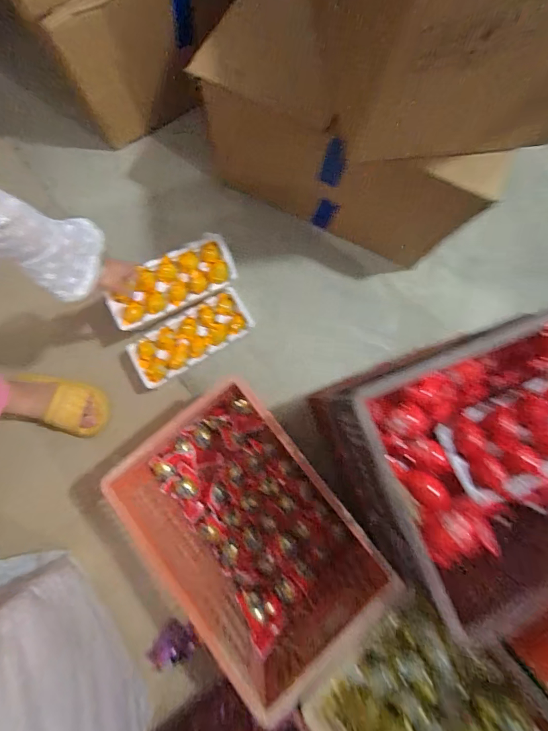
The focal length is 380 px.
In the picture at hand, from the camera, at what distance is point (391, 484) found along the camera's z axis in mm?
500

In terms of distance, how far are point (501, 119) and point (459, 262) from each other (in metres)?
0.472

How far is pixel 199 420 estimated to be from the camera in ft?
3.017

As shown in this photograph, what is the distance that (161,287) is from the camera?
0.863m

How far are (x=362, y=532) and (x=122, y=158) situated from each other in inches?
44.71

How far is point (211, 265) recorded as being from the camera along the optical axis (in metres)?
0.858

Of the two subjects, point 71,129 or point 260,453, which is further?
point 71,129

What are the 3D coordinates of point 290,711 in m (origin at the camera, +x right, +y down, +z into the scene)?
(0.026, 0.517, 0.686)

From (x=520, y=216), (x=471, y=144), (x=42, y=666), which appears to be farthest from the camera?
(x=520, y=216)

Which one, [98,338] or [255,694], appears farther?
[98,338]

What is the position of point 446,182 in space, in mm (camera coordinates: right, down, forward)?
(331, -363, 668)

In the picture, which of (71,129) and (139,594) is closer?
(139,594)

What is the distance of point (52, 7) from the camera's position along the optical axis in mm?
672

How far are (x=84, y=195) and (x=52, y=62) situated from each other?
1.299ft

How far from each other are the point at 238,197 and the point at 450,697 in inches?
48.45

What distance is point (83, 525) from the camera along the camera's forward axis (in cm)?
94.7

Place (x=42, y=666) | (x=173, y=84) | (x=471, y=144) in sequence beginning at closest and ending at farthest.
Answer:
(x=471, y=144)
(x=42, y=666)
(x=173, y=84)

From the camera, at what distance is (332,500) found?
0.720m

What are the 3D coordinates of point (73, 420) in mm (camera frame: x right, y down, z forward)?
(-461, 106, 906)

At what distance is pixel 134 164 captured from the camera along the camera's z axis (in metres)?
1.040

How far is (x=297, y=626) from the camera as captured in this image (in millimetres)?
860

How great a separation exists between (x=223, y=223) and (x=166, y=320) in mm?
356

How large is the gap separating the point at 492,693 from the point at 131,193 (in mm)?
1456
